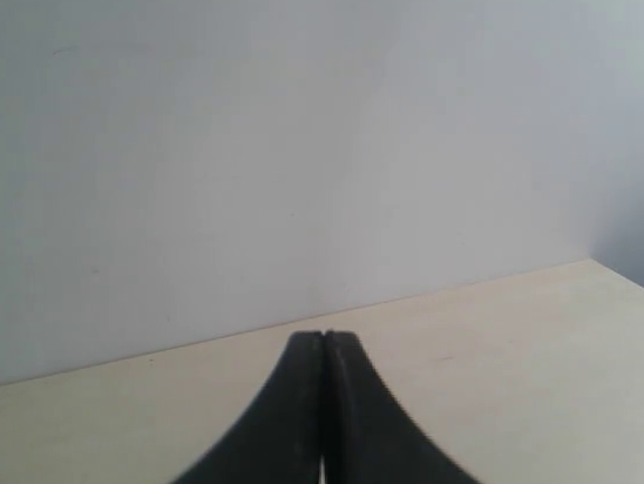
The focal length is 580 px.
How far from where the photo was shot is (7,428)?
1.924ft

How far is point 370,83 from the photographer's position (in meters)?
0.67

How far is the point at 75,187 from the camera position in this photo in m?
0.57

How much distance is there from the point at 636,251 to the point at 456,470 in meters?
1.21

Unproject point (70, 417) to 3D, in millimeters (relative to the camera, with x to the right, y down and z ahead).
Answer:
(-258, 180, 607)

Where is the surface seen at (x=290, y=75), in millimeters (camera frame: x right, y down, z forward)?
(-34, -179, 617)

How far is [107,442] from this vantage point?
0.58 metres

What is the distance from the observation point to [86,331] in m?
0.65

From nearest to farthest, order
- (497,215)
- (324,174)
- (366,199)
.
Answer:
(324,174), (366,199), (497,215)

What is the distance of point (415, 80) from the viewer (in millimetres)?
695

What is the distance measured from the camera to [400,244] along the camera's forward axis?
82.0 cm

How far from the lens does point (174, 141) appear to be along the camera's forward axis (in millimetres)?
594

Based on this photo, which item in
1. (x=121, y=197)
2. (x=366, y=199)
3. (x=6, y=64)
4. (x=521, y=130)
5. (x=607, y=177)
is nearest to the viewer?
(x=6, y=64)

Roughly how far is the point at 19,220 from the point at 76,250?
6.4 cm

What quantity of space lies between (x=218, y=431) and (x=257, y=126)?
32.6 cm

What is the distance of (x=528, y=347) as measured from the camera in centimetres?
80.2

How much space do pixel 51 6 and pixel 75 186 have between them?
16.8cm

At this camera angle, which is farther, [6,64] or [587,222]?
[587,222]

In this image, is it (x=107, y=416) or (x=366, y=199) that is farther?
(x=366, y=199)

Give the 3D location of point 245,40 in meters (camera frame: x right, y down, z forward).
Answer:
(-0.077, -0.203, 0.576)

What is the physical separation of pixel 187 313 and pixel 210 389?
9.8 cm

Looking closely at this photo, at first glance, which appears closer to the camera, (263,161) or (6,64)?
(6,64)

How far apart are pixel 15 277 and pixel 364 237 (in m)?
0.41
